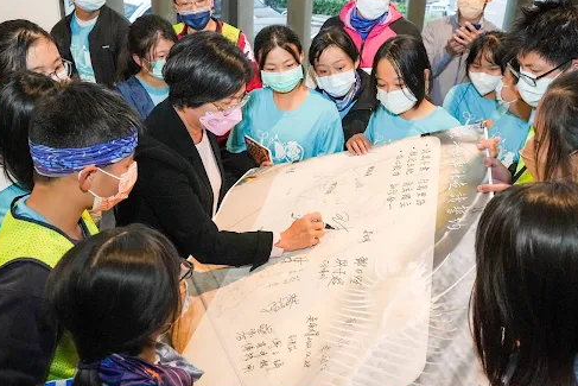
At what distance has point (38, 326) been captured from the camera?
105 centimetres

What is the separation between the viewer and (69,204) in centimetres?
126

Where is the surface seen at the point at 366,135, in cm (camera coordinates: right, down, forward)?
(36, -27, 236)

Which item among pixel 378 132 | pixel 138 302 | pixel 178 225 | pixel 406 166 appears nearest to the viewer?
pixel 138 302

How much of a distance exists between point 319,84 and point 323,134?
0.30 metres

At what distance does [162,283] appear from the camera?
100 cm

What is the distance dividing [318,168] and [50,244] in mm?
1133

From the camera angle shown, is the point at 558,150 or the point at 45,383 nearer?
the point at 45,383

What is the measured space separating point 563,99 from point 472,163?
1.48 ft

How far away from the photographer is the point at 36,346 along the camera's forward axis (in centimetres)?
104

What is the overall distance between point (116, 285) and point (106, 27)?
2.53 meters

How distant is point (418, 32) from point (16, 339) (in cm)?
248

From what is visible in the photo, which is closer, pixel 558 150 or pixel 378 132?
pixel 558 150

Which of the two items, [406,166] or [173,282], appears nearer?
[173,282]

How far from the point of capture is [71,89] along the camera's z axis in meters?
1.28

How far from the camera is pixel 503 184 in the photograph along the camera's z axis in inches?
68.5

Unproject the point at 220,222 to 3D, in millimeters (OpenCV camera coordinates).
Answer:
(-251, 108, 1870)

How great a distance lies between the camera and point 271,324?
1379 millimetres

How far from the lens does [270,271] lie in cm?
158

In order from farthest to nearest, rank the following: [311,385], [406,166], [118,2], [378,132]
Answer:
[118,2], [378,132], [406,166], [311,385]

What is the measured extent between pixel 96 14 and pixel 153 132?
1.71 meters

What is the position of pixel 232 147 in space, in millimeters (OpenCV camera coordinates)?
(-274, -218, 2454)

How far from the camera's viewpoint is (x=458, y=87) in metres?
2.61
